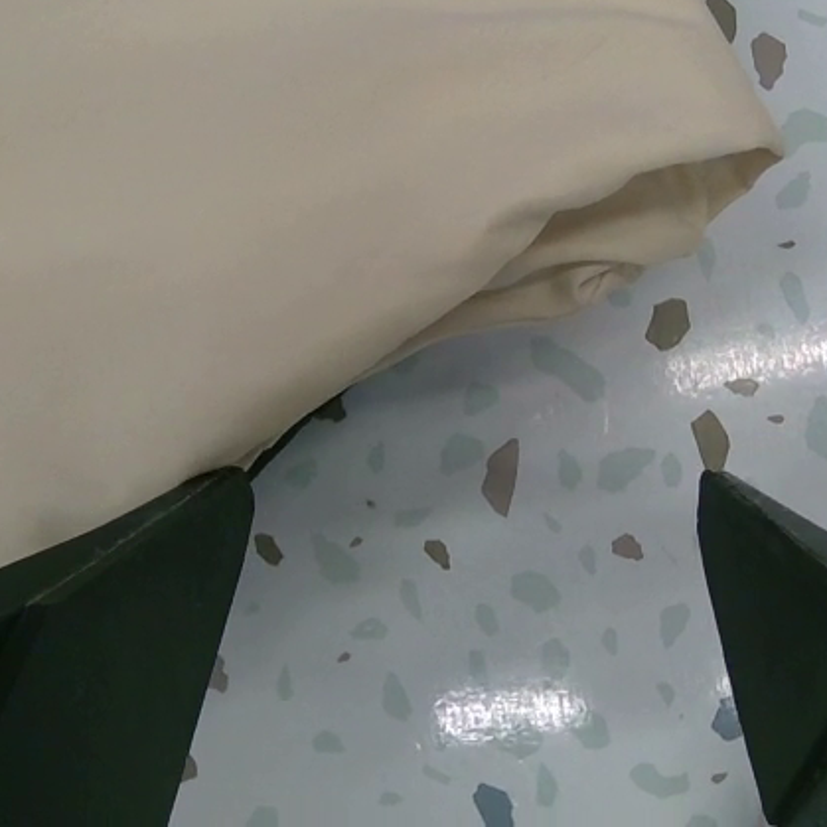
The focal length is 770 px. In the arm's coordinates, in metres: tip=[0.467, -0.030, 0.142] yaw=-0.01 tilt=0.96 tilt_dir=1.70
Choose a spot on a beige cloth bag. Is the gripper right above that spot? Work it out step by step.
Beige cloth bag: pixel (265, 137)
Spot straight below the gripper: (554, 466)
Gap right in the picture: about -0.035 m
Gap up in the picture: about 0.064 m
Picture right, in the arm's axes = (cos(yaw), sin(yaw)) = (cos(-0.01), sin(-0.01)) = (1.000, -0.010)
Picture up, in the arm's axes = (-sin(yaw), cos(yaw)) = (0.010, 1.000)
Move = gap right * picture right + gap up * picture up = -0.035 * (1.000, -0.010) + 0.064 * (0.010, 1.000) = (-0.034, 0.064) m
New position = tip + move = (0.467, -0.030) + (-0.034, 0.064) = (0.433, 0.034) m
Distance to move = sqrt((-0.034)^2 + 0.064^2) = 0.072 m
Lined up (within 0.02 m)? 0.072 >= 0.02, so no
